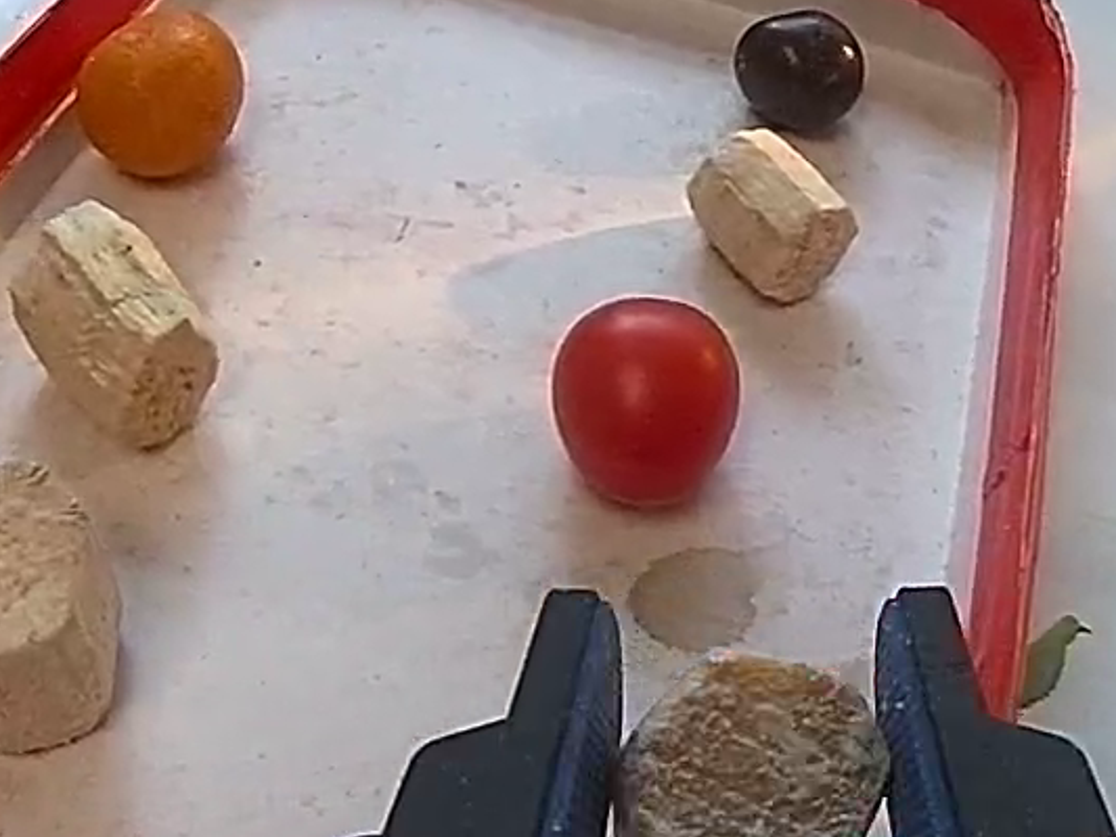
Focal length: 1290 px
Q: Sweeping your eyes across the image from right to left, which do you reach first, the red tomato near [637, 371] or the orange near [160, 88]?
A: the red tomato
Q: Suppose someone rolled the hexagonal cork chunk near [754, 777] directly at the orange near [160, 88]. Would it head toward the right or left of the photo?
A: left
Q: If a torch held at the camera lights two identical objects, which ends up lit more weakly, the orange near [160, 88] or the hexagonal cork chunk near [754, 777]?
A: the orange
